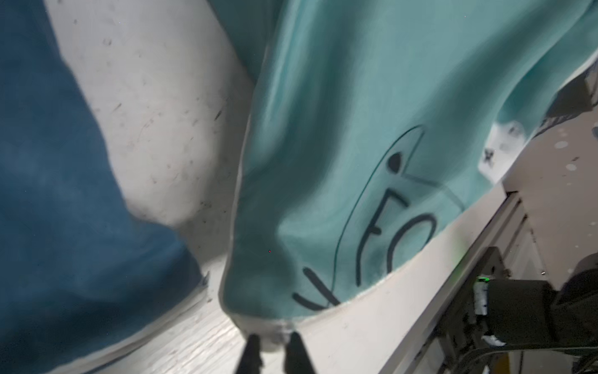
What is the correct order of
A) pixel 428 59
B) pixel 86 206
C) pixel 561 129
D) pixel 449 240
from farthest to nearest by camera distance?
pixel 561 129, pixel 449 240, pixel 428 59, pixel 86 206

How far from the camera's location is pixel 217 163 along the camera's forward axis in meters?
0.16

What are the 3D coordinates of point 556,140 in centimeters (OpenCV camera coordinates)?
(43.4, -7.4, 52.6)

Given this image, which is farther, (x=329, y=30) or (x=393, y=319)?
(x=393, y=319)

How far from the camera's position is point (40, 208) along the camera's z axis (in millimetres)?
98

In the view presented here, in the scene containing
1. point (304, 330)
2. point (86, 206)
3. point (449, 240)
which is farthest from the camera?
point (449, 240)

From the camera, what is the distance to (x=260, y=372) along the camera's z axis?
76 mm

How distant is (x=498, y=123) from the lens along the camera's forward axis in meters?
0.17

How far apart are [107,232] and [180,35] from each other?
11.0cm

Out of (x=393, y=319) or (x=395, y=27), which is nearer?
(x=395, y=27)

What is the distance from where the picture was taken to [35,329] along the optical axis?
9.6 cm

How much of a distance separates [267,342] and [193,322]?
58 millimetres

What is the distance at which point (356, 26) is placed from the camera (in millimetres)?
111

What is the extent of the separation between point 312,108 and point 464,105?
0.08 m

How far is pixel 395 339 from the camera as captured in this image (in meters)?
0.25

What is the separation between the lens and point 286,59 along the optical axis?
0.367ft

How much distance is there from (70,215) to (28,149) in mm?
27

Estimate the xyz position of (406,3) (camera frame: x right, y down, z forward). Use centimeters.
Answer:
(4.1, -6.7, 11.4)

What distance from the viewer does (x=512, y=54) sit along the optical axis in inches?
5.71

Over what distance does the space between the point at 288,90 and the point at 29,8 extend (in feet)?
0.37

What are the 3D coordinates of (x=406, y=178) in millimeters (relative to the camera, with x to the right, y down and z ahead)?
(53, -4, 147)

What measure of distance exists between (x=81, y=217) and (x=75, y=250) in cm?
1.2

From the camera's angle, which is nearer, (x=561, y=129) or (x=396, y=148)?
(x=396, y=148)
